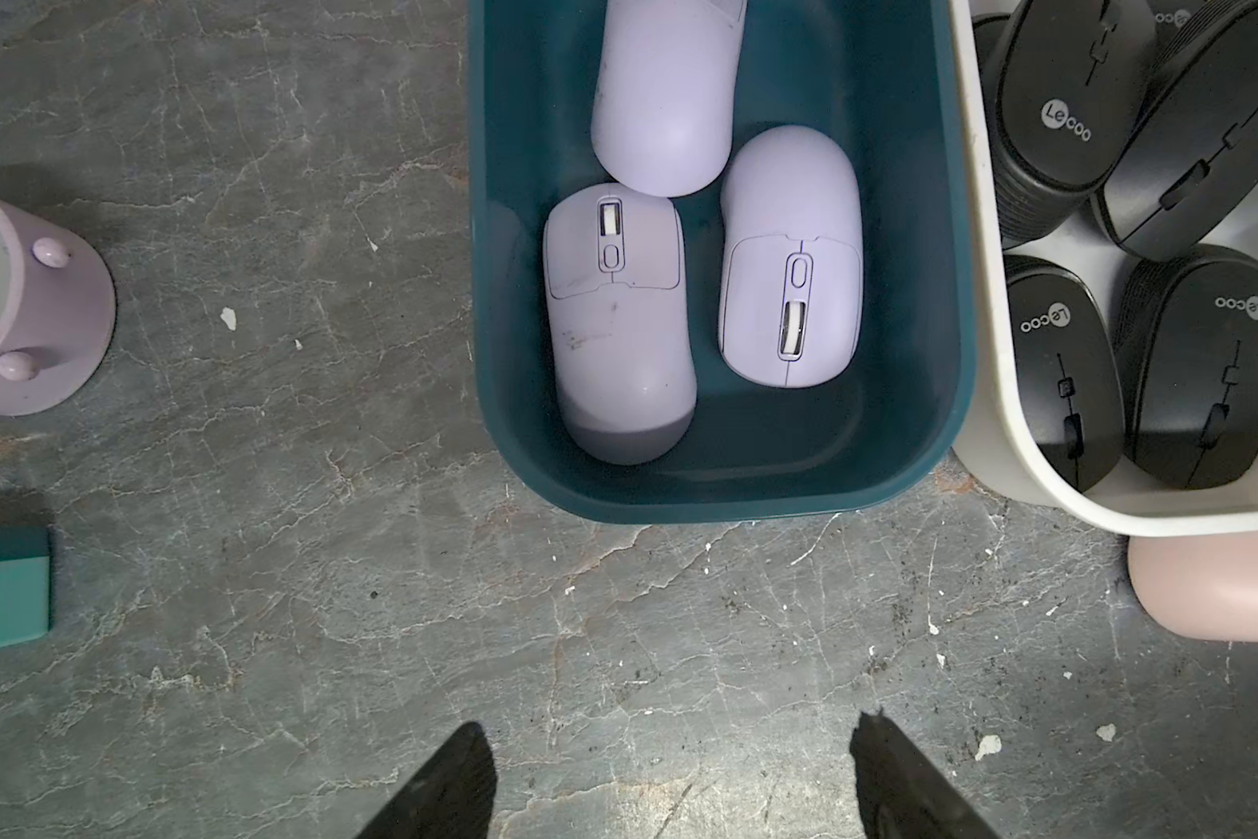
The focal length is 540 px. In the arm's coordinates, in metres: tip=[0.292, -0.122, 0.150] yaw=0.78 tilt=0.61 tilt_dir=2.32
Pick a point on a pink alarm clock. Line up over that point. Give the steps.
Pink alarm clock: pixel (46, 281)
Where the gripper would land: (669, 629)
Gap right in the image ≈ -0.250 m
Gap up in the image ≈ 0.134 m
Image right, in the arm's axes = (cos(yaw), sin(yaw)) = (cos(0.78), sin(0.78)) = (0.711, 0.703)
Image up, in the arm's axes = (-sin(yaw), cos(yaw)) = (-0.703, 0.711)
Move = gap right × image right + gap up × image up = -0.250 × (0.711, 0.703) + 0.134 × (-0.703, 0.711) = (-0.272, -0.080) m
Target = tip + move = (0.292, -0.122) + (-0.272, -0.080) = (0.020, -0.202) m
Length of the move = √((-0.272)² + (-0.080)²) = 0.284 m
Already lined up (within 0.02 m)? 0.284 ≥ 0.02, so no
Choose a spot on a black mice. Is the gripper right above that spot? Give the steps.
Black mice: pixel (1238, 77)
Where the gripper would land: (669, 629)
Gap right in the image ≈ 0.208 m
Gap up in the image ≈ 0.191 m
Image right, in the arm's axes = (cos(yaw), sin(yaw)) = (cos(0.78), sin(0.78)) = (0.711, 0.703)
Image up, in the arm's axes = (-sin(yaw), cos(yaw)) = (-0.703, 0.711)
Move = gap right × image right + gap up × image up = 0.208 × (0.711, 0.703) + 0.191 × (-0.703, 0.711) = (0.014, 0.282) m
Target = tip + move = (0.292, -0.122) + (0.014, 0.282) = (0.306, 0.160) m
Length of the move = √(0.014² + 0.282²) = 0.282 m
Lined up (within 0.02 m)? 0.282 ≥ 0.02, so no
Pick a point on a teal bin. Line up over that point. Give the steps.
Teal bin: pixel (844, 65)
Where the gripper would land: (669, 629)
Gap right in the image ≈ 0.081 m
Gap up in the image ≈ 0.236 m
Image right, in the arm's axes = (cos(yaw), sin(yaw)) = (cos(0.78), sin(0.78)) = (0.711, 0.703)
Image up, in the arm's axes = (-sin(yaw), cos(yaw)) = (-0.703, 0.711)
Move = gap right × image right + gap up × image up = 0.081 × (0.711, 0.703) + 0.236 × (-0.703, 0.711) = (-0.108, 0.225) m
Target = tip + move = (0.292, -0.122) + (-0.108, 0.225) = (0.184, 0.103) m
Length of the move = √((-0.108)² + 0.225²) = 0.250 m
Already lined up (within 0.02 m)? 0.250 ≥ 0.02, so no
